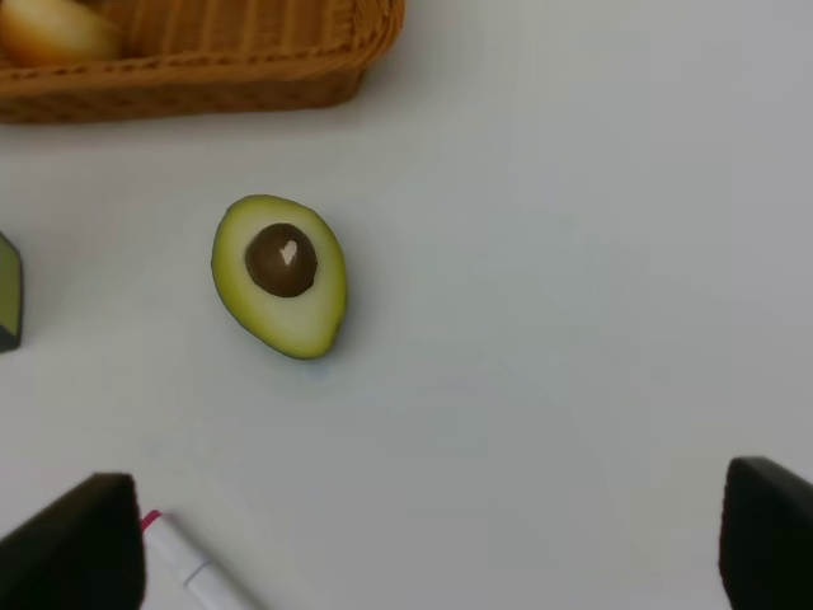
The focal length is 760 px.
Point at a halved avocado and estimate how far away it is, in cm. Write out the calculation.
Location: (280, 273)
Edges: (215, 240), (345, 305)
Span in the image = sqrt((345 - 215)^2 + (305 - 240)^2) = 145 px
Actual span: about 7.4 cm
Depth = focal length * actual span / span in the image = 760 * 7.4 / 145 = 38.8 cm
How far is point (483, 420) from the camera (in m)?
0.379
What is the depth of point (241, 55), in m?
0.411
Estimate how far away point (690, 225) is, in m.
0.420
